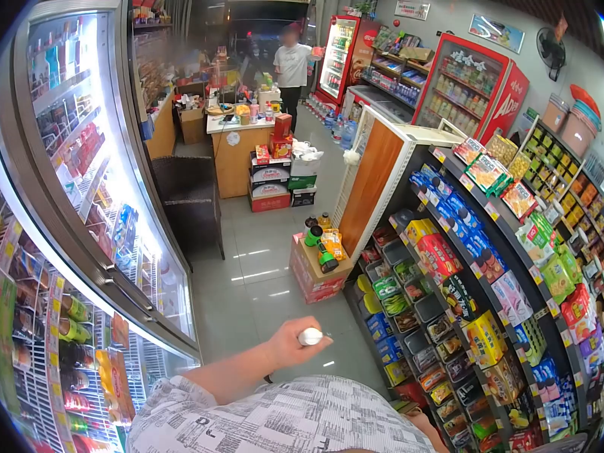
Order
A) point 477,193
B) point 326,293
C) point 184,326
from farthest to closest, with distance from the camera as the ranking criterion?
point 326,293, point 184,326, point 477,193

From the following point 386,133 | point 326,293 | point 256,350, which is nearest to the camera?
point 256,350

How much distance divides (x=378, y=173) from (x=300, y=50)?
238.7 cm

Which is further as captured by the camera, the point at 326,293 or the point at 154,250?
the point at 326,293

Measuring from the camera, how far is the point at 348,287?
5.961 feet

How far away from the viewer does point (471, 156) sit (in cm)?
80.6

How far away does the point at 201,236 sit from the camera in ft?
6.267

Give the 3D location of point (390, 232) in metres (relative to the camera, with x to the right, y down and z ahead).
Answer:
(0.500, 0.033, 1.253)

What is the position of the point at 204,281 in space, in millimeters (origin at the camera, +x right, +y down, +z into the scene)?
(-842, 466, 1827)

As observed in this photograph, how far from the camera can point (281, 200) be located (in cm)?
252.0

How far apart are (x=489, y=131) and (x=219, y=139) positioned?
2.585m

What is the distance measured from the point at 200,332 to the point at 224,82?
2.967 m

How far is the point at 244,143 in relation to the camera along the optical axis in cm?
200.2

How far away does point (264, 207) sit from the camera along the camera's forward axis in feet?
8.544

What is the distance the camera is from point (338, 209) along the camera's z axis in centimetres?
158.4

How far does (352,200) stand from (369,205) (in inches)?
6.93

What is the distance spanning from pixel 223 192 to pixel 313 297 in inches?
56.57

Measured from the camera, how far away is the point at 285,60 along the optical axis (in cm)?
245.6

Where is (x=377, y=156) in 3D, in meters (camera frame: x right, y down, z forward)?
(0.361, -0.337, 1.038)

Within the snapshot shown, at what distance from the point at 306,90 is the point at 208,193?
4.247 metres

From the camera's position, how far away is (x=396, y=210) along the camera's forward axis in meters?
1.190

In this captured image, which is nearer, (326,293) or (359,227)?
(359,227)

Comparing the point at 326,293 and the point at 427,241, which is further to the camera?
the point at 326,293
